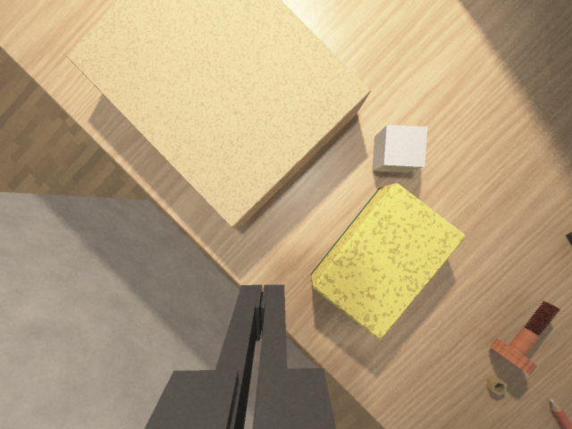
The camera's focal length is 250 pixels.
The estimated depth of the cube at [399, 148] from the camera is 8 inches.
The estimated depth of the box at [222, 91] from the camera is 8 inches.
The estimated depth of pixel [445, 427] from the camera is 9 inches.
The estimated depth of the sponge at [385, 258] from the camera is 8 inches.
